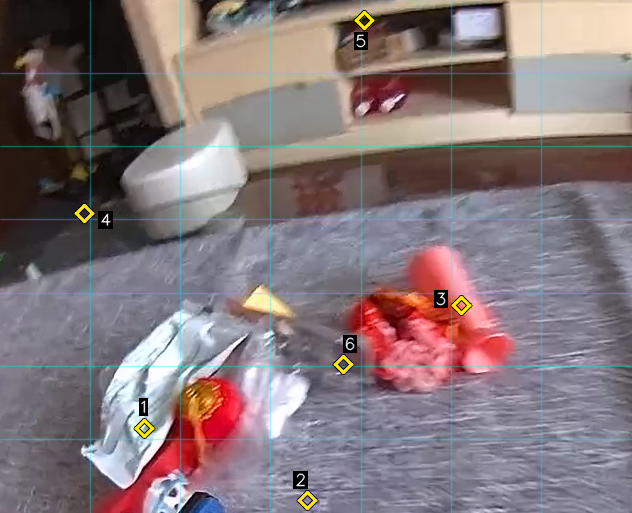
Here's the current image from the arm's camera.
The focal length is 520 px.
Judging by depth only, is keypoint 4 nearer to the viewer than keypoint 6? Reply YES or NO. NO
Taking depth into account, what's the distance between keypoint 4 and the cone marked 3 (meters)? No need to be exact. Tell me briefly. About 1.99 m.
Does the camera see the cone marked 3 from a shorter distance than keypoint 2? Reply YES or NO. NO
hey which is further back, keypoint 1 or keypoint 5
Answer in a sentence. Keypoint 5 is deeper.
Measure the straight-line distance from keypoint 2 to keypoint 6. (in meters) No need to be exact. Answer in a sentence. The distance is about 0.09 m.
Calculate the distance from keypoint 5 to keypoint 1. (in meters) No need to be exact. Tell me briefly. Straight line: 1.52 m.
